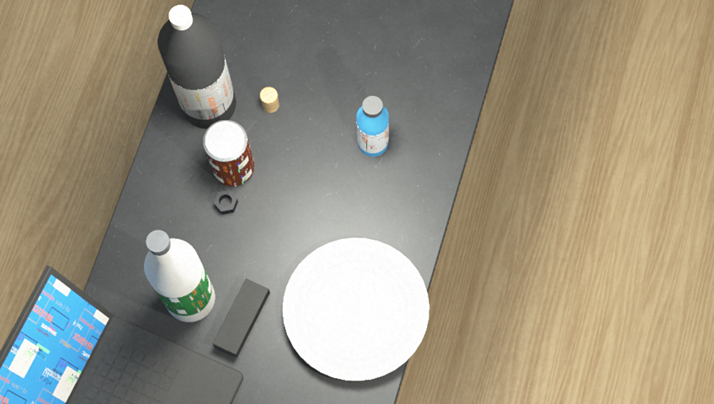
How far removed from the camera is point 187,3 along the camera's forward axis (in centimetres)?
290.9

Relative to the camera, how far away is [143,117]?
2.82m

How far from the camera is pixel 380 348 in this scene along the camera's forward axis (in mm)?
1901

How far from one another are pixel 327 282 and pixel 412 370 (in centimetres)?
74.8

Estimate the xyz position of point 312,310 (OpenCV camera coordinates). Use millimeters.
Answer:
(-67, 164, 1922)

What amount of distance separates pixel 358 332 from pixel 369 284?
7.5 cm

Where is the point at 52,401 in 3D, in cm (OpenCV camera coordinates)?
(-44.1, 28.9, 183.8)

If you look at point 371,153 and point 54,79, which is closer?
point 371,153

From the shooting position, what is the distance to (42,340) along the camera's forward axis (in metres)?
1.77

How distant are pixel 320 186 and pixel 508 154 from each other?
88.3cm

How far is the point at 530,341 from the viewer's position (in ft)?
8.69

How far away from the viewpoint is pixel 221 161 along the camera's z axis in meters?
1.88

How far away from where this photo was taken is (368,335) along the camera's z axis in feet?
6.27

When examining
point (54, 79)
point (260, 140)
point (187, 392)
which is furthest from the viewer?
point (54, 79)

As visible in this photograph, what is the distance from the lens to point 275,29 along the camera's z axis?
2078 millimetres

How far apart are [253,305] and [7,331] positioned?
0.97 metres

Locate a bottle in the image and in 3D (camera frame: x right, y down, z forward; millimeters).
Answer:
[196, 67], at (-228, -191, 1807)
